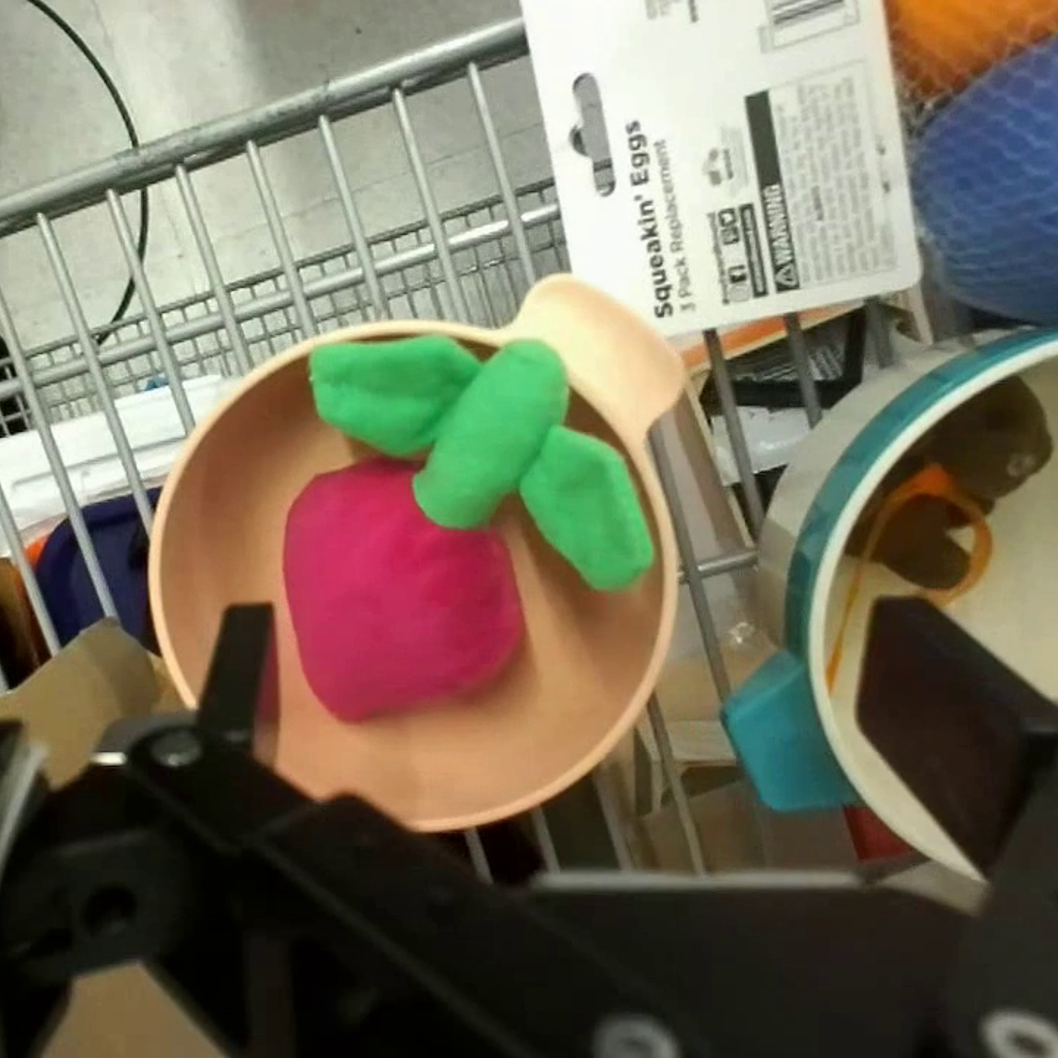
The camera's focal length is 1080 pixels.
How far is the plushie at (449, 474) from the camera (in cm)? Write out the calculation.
Real span ≈ 8.1 cm
Edge pixels: (421, 337), (492, 679)
Apparent span = √((492 − 421)² + (679 − 337)²) = 349 px
Distance = focal length × real span ÷ apparent span = 1080 × 8.1 ÷ 349 = 25.1 cm
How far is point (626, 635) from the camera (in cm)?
25.0
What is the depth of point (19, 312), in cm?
99.8
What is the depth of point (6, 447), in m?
0.739
